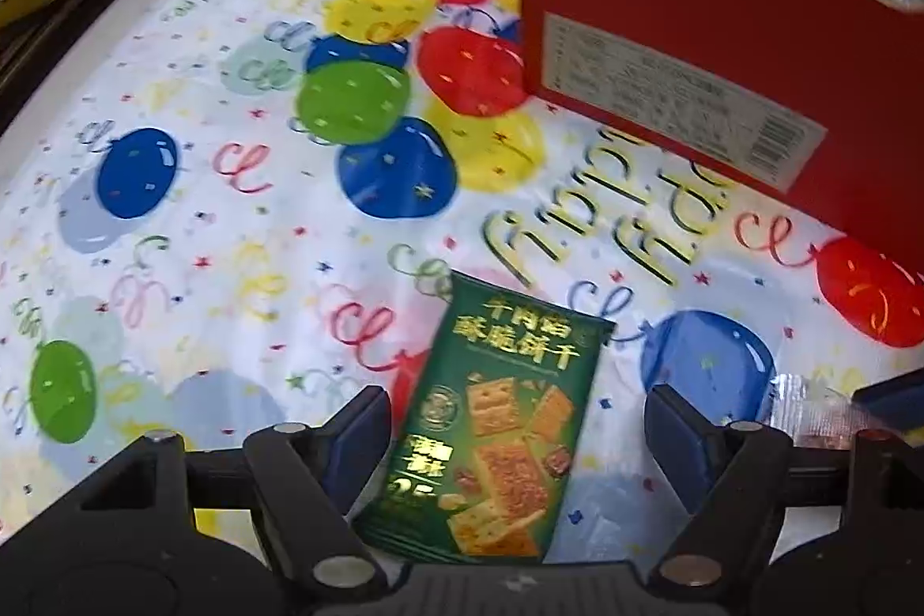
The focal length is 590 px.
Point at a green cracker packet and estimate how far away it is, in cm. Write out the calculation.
Position in the image: (502, 433)
Opposite edges: (408, 405), (573, 458)
Span in the image = sqrt((573 - 408)**2 + (458 - 405)**2) = 173 px
Physical span ~ 4.7 cm
Depth = focal length * physical span / span in the image = 590 * 4.7 / 173 = 16.0 cm
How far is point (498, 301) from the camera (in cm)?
17.4
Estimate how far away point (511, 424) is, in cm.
15.4
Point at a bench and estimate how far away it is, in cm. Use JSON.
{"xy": [209, 220], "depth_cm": 20.4}
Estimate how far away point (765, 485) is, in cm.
8.3
